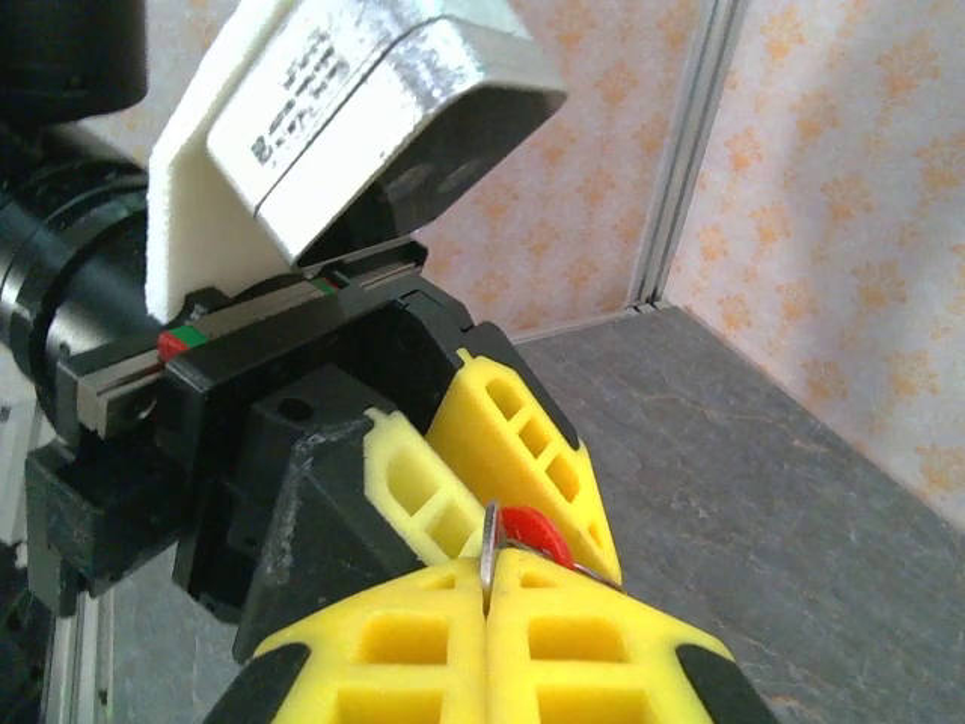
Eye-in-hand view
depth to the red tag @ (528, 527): 4.6 inches
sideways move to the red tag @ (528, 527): 0.3 inches to the right
